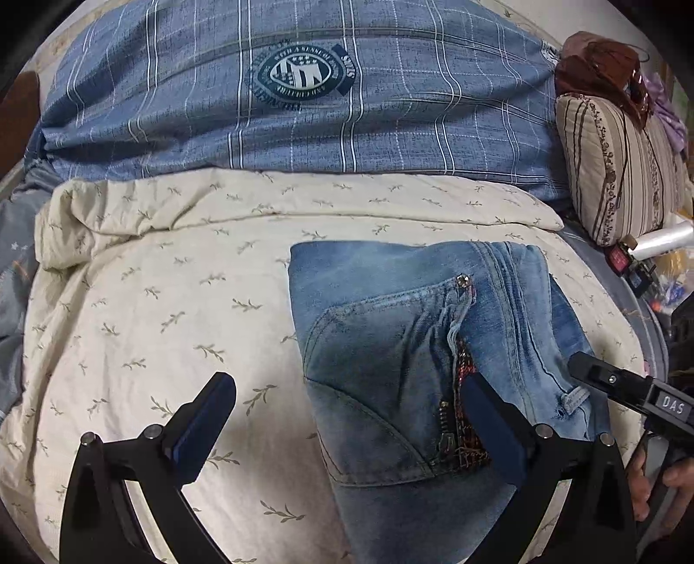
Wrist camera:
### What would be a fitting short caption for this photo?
Gripper approaching folded denim

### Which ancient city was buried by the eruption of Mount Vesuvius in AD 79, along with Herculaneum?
Pompeii was buried by the eruption along with Herculaneum.

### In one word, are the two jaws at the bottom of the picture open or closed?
Open

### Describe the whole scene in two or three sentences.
A folded piece of blue denim clothing lies on a cream cloth with a small leafy sprig pattern, with a blue lined fabric bearing a round emblem behind it. Two dark gripper jaws reach in from the bottom, and a hand is visible at the right edge. A striped cushion with a brown leather-like item on top sits in the upper right.

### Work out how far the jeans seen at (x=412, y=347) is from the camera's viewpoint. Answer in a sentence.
The scene depth at the jeans seen at (x=412, y=347) is 14.2 cm.

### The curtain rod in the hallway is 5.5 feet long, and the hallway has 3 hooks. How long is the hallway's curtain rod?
The curtain rod is 5.5 feet long.

